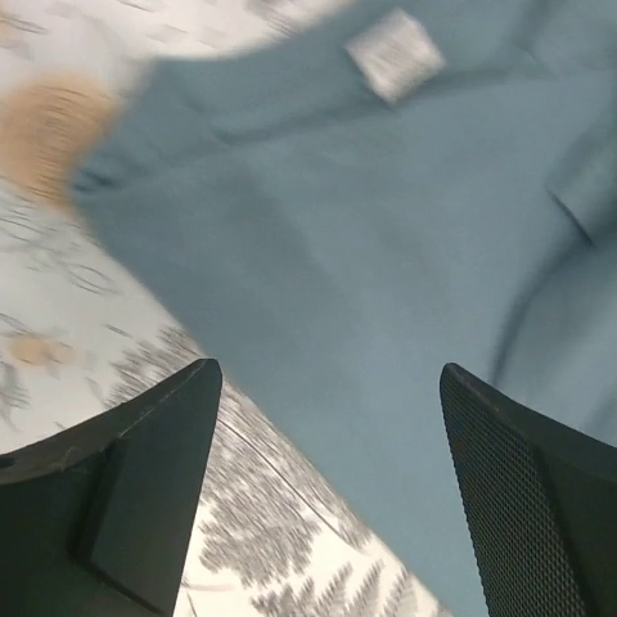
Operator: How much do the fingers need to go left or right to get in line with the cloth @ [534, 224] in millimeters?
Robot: right by 95
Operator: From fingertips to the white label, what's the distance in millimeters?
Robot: 130
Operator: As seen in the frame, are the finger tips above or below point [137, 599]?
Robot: above
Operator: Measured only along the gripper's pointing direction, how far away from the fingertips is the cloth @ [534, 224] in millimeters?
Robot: 98
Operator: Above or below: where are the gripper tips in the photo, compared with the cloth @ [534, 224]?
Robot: below
